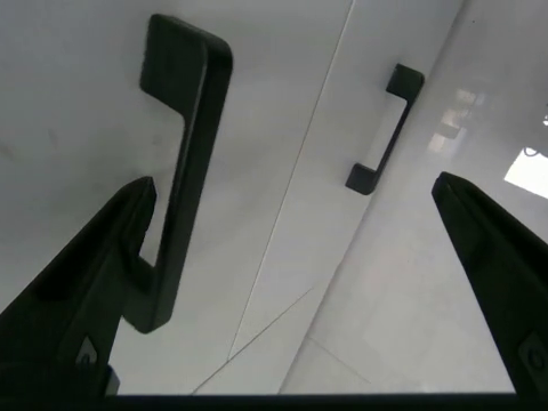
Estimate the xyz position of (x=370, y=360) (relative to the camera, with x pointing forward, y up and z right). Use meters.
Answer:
(0.574, -0.239, 0.149)

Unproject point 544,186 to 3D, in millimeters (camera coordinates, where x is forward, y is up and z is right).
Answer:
(405, 20, 291)

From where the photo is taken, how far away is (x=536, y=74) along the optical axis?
1.267 feet

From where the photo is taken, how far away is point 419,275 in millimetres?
501

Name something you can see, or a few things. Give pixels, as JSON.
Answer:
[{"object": "black drawer handle", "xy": [179, 171]}]

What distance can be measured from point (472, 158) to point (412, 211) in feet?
0.31

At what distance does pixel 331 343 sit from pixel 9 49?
60.4 cm

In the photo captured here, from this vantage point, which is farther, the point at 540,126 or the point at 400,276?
the point at 400,276

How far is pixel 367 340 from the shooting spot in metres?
0.57

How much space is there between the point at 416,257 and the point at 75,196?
46.6cm

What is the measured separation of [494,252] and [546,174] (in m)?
0.39

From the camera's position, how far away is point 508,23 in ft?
1.27

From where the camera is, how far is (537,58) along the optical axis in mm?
383

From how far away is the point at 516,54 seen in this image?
15.40 inches

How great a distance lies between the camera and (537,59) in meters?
0.38

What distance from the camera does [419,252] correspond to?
1.622 ft

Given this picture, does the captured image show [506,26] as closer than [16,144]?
No

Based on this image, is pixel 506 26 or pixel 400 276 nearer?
pixel 506 26
